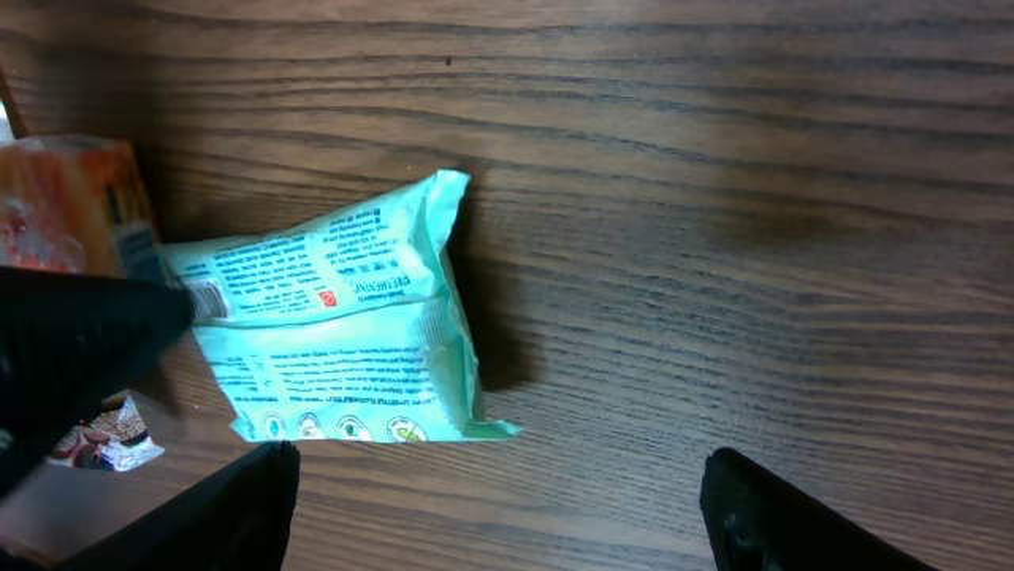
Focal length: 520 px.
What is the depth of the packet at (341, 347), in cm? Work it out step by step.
True size ≈ 6.7 cm
Edge pixels: (315, 220), (360, 440)
Apparent size = √((360 - 315)² + (440 - 220)²) = 225 px
Distance = focal length · true size / apparent size = 520 · 6.7 / 225 = 15.5 cm
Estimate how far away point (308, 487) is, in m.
0.227
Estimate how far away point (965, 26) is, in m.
0.095
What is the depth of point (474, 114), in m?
0.134
